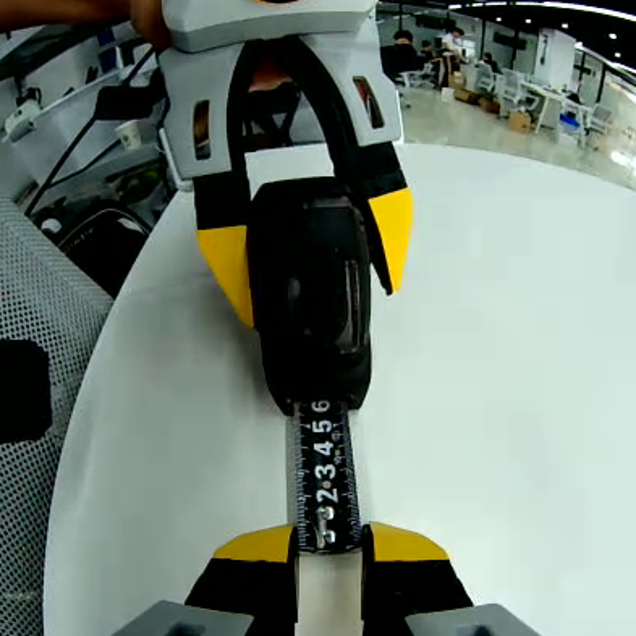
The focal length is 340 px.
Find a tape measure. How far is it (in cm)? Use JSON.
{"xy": [329, 523], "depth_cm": 11.4}
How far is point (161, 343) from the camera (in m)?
0.181
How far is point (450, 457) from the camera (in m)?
0.139
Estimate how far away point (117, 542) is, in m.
0.116
